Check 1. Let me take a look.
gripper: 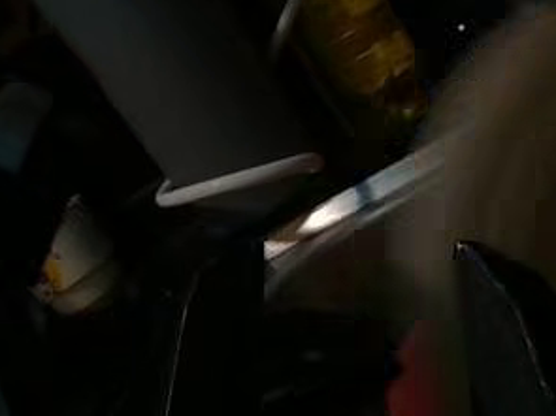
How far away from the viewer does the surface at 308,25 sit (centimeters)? 54.4 cm
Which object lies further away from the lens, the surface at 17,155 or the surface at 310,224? the surface at 310,224
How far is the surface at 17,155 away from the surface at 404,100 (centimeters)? 39.6 cm
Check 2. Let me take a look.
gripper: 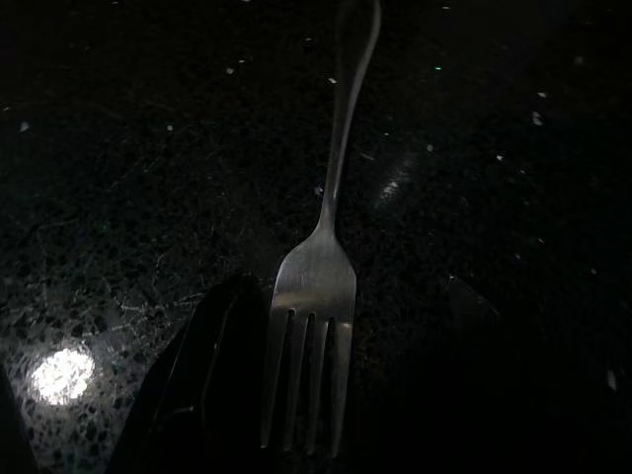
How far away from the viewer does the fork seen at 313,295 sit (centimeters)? 10.2 cm
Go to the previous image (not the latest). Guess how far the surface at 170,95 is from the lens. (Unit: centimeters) 51.3 cm
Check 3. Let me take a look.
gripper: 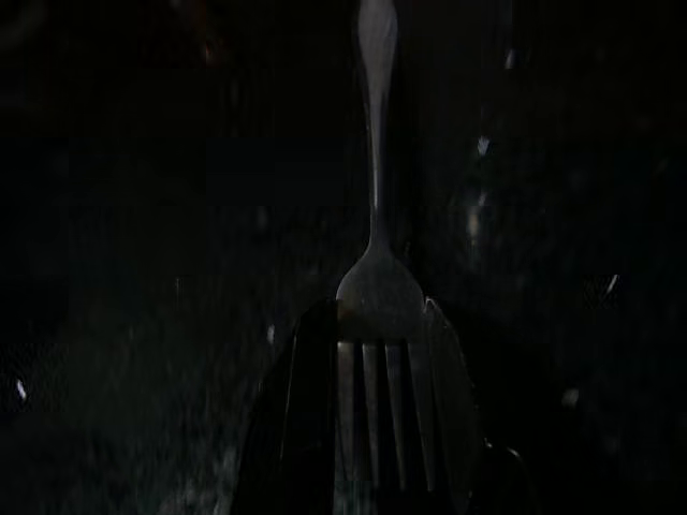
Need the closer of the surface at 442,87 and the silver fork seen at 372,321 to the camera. the silver fork seen at 372,321
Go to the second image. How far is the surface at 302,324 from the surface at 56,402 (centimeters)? 6.1 cm
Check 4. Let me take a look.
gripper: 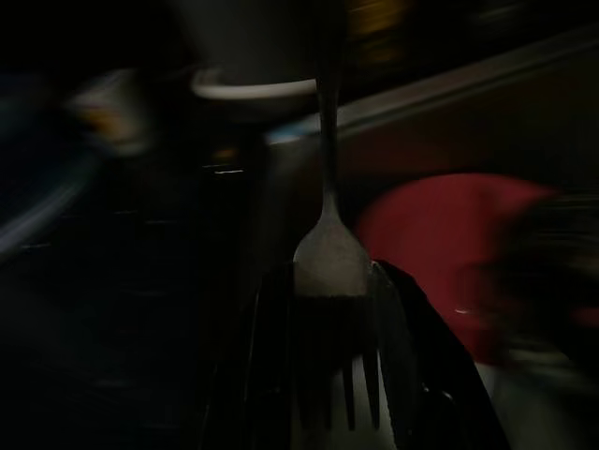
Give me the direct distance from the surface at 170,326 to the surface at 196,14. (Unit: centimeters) 25.7 cm
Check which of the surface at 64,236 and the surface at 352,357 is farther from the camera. the surface at 64,236
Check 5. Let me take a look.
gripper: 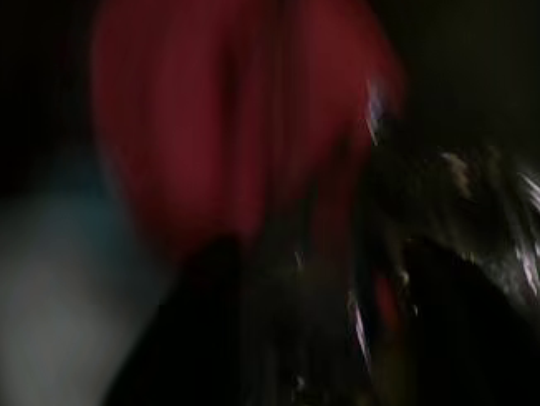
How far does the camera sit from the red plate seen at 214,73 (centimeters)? 28.4 cm
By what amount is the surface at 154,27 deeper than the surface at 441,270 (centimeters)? 16.8 cm
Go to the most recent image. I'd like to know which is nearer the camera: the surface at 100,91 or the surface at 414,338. the surface at 414,338
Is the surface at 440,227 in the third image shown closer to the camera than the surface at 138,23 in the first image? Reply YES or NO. YES
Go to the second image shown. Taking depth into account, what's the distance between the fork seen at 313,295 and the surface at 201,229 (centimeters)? 3.9 cm
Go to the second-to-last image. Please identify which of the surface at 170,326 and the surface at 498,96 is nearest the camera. the surface at 170,326
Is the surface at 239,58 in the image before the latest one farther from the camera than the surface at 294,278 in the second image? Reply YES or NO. YES
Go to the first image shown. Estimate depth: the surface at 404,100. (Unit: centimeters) 54.6 cm
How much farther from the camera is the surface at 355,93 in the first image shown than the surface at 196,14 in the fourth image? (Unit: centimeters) 24.6 cm
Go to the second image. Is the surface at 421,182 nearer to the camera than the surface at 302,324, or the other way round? the surface at 302,324
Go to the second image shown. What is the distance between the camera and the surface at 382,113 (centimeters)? 13.5 cm
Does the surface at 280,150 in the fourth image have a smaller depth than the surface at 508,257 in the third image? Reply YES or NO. NO
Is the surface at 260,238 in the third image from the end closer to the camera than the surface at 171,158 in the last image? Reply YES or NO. YES
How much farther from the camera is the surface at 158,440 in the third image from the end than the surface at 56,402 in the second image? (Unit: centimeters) 3.7 cm
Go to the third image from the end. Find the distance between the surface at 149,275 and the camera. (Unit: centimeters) 15.3 cm
